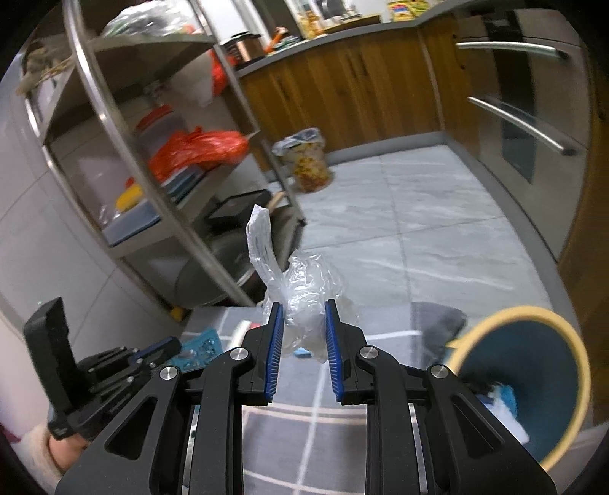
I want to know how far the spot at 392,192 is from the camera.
It's about 38.3 in away.

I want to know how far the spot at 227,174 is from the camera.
It's about 21.4 in away.

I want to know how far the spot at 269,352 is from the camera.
It's about 3.2 in away.

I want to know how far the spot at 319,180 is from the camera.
It's about 46.7 in away.

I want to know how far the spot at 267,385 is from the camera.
It's about 2.7 in away.

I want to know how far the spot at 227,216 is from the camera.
It's about 31.3 in away.

